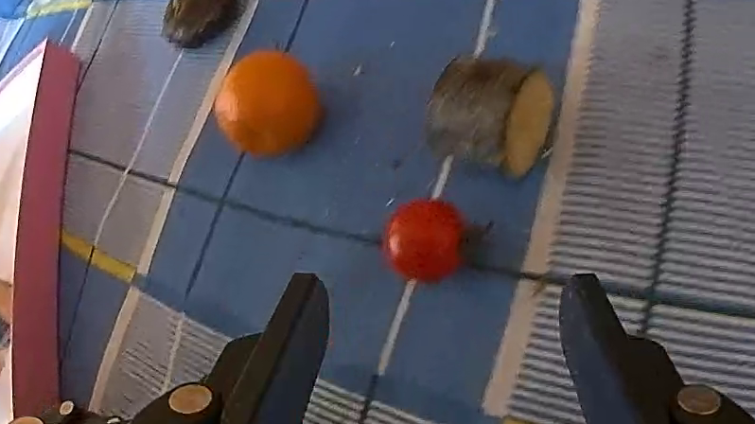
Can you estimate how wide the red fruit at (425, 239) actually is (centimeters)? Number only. 2.7
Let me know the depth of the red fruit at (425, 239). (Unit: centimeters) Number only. 16.9
